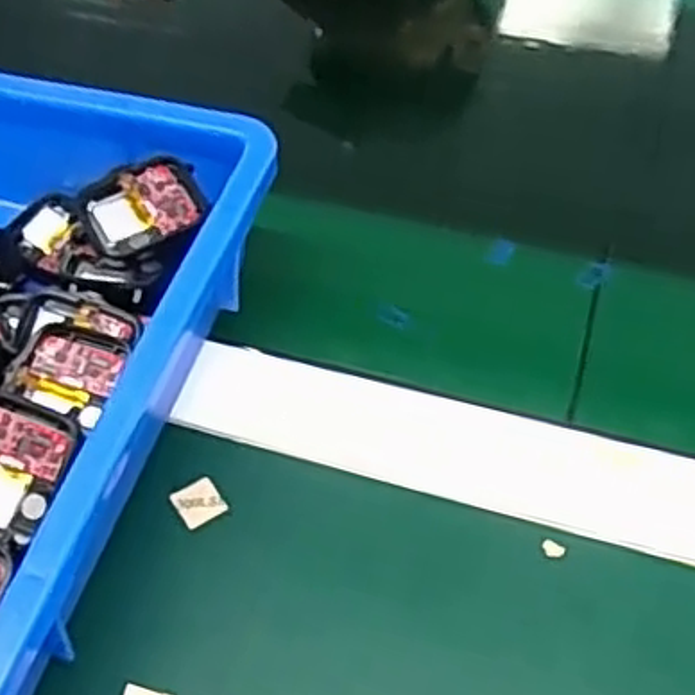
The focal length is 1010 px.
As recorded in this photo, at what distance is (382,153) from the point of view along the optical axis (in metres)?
1.206

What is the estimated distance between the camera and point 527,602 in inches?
12.97

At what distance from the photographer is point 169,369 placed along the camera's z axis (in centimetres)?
31.8

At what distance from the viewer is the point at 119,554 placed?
330mm

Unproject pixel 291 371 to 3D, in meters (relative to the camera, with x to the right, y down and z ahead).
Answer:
(-0.024, 0.010, 0.409)

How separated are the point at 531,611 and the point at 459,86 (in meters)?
0.956

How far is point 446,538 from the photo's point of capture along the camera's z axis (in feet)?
1.131

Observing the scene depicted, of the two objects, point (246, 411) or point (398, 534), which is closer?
point (398, 534)

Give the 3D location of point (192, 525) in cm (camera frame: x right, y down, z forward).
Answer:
(-5.3, 6.1, 34.1)

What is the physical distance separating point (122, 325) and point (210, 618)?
0.331 ft

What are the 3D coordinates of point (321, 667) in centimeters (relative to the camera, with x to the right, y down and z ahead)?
(-0.9, 10.1, 31.6)

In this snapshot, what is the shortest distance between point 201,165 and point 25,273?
8.4 cm

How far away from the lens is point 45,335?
326mm

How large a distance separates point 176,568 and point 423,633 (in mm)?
83

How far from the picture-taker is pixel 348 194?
1.207 metres

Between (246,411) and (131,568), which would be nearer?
(131,568)

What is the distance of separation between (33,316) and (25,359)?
19mm

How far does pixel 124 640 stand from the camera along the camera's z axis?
0.311 m

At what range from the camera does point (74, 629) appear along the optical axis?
1.017ft

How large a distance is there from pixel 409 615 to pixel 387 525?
3.2cm
